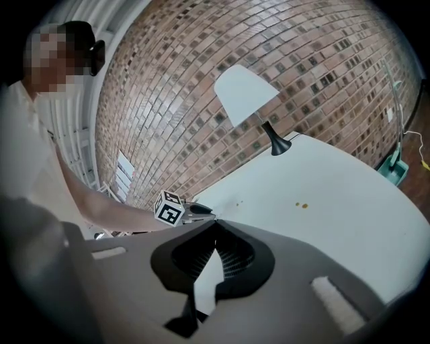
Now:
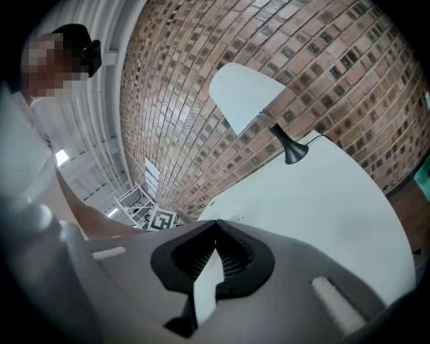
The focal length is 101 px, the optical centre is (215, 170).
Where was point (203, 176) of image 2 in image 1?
[186, 172]
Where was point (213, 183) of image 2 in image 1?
[197, 179]
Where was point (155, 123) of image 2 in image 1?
[139, 113]
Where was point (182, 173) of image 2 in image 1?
[162, 170]
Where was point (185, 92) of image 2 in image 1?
[180, 84]
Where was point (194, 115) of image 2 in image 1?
[186, 108]
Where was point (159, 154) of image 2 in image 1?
[137, 147]
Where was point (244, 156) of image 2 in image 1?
[231, 152]
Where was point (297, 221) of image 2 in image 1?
[298, 189]
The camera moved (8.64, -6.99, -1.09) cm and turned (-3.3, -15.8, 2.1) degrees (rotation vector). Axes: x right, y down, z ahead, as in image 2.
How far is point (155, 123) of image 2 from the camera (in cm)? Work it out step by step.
Same point in image 1: (139, 113)
Lens distortion: too large to triangulate
Depth by eye ≈ 73.3 cm
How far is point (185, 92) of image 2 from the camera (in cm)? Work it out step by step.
Same point in image 1: (180, 84)
Lens distortion: too large to triangulate
Depth by eye ≈ 47.9 cm
